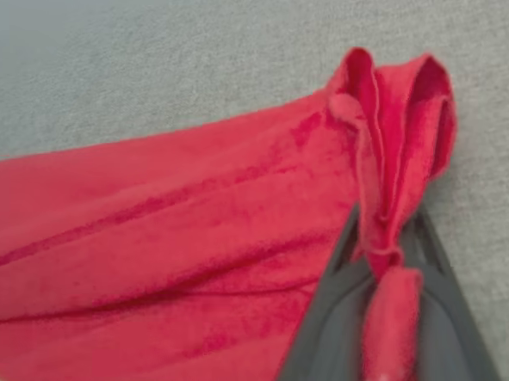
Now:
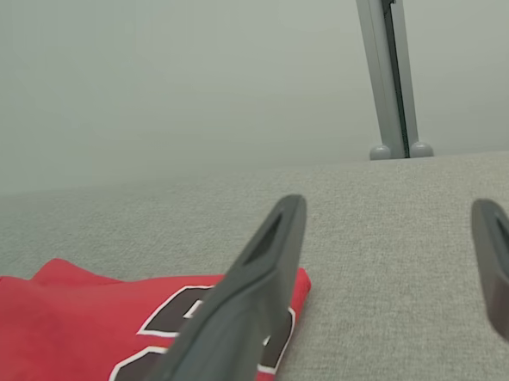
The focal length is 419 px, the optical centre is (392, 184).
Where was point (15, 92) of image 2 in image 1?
out of view
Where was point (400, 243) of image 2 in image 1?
[236, 35]
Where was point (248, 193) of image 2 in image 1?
[60, 25]
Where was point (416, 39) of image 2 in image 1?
out of view
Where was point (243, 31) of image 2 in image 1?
out of view
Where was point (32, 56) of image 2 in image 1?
out of view
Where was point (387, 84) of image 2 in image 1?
out of view
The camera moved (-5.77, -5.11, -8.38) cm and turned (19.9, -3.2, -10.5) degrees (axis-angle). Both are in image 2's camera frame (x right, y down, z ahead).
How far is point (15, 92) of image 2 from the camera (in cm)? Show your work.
Same point in image 1: out of view, so can't triangulate
Depth by eye ≈ 76.2 cm
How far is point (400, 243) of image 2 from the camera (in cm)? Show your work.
Same point in image 1: (236, 35)
Lens distortion: small
With the camera's turn undone = (236, 35) rotated by (-19.9, 3.2, 10.5) degrees = (286, 165)
Parallax in x = 286 - 400 = -114 px
Pixels from centre = 286 - 392 = -106 px
Depth = (focal length * move right - pixels from centre * move ahead) / parallax = (419 * (-5.77) - (-106) * (-8.38)) / (-114) = (-2417.63 - 888.28) / (-114) = -3305.91 / (-114) = 29.0 cm
